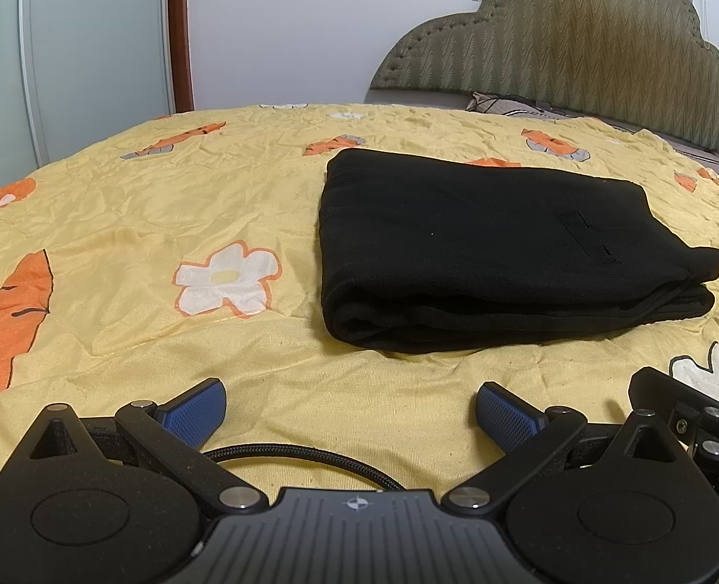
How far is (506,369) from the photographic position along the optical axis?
15.3 centimetres

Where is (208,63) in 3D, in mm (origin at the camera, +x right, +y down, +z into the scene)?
(-584, -888, 1248)

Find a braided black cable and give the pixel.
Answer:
(303, 454)

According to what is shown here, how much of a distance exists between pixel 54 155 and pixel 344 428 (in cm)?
98.9

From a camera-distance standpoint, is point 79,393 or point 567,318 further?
point 567,318

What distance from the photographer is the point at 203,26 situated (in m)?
1.157

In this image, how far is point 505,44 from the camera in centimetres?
113.8

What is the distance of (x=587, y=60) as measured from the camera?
1118mm

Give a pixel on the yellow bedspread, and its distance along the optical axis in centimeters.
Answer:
(152, 213), 28.0 centimeters

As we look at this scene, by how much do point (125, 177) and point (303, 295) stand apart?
12.33 inches

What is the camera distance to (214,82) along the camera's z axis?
129.8 centimetres

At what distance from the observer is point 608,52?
1080 millimetres

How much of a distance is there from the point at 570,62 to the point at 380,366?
5.096 feet

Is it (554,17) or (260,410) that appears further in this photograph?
(554,17)

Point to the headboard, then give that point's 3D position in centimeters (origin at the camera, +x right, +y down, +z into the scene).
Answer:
[571, 54], at (80.7, -89.7, 111.9)

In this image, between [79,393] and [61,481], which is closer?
[61,481]

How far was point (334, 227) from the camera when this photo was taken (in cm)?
21.1

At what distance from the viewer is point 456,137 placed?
493 millimetres

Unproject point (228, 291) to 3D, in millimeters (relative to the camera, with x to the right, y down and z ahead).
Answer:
(-67, 0, 192)

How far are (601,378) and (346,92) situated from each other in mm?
1423
